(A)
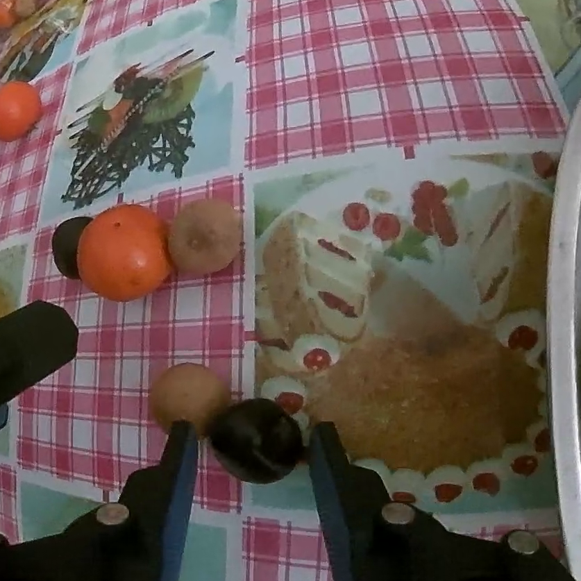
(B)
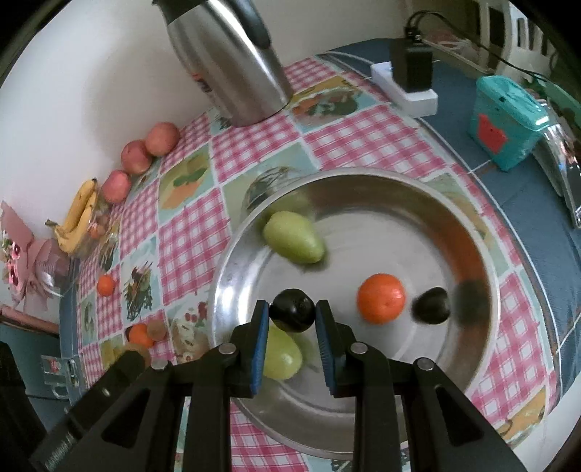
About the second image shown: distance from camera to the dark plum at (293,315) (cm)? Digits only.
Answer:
11.1
